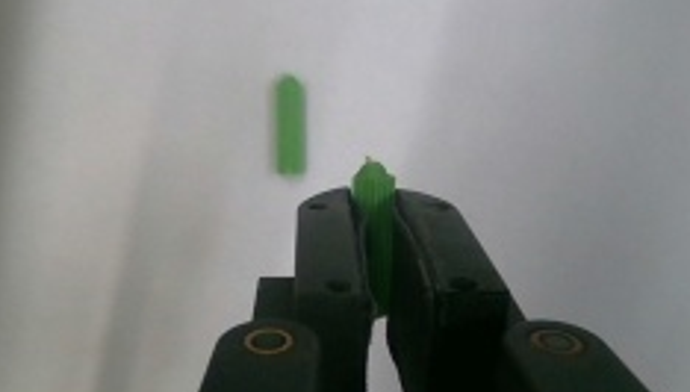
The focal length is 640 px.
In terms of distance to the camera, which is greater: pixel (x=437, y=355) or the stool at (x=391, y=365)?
no stool in view
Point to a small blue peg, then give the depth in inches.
small blue peg not visible
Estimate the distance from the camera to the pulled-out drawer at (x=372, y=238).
no pulled-out drawer in this image
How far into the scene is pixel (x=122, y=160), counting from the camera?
6.9 inches
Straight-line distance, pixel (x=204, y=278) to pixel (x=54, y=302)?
1.8 inches
